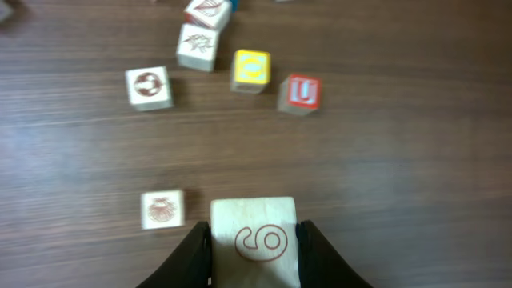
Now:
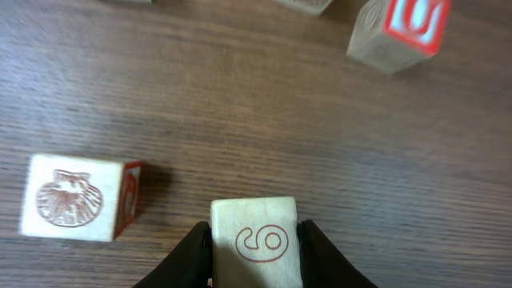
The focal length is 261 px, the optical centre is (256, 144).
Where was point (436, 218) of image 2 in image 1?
[346, 188]
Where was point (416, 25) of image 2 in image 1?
[304, 96]
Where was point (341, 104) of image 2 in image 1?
[280, 137]
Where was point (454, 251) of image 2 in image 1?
[361, 205]
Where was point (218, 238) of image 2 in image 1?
moved
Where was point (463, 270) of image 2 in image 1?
[368, 214]
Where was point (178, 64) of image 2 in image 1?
[191, 135]
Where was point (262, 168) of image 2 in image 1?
[244, 180]
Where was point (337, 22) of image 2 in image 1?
[269, 94]
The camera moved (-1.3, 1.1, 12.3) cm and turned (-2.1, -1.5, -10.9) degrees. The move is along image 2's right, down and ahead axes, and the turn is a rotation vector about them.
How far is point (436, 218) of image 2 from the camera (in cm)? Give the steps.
Same point in image 1: (346, 188)
Lens distortion: small
Without the rotation = (346, 188) rotated by (2.1, 1.5, 10.9) degrees = (344, 195)
Shift in x = 344 - 436 = -92 px
Pixels from centre = 344 - 256 = 88 px
Depth = (focal length * move right - pixels from centre * move ahead) / shift = (261 * (-1.3) - 88 * 12.3) / (-92) = (-339.3 - 1082.4) / (-92) = -1421.7 / (-92) = 15.5 cm
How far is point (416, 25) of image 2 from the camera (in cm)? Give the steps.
Same point in image 1: (304, 96)
Lens distortion: small
Without the rotation = (304, 96) rotated by (2.1, 1.5, 10.9) degrees = (321, 97)
Shift in x = 321 - 416 = -95 px
Pixels from centre = 321 - 256 = 65 px
Depth = (focal length * move right - pixels from centre * move ahead) / shift = (261 * (-1.3) - 65 * 12.3) / (-95) = (-339.3 - 799.5) / (-95) = -1138.8 / (-95) = 12.0 cm
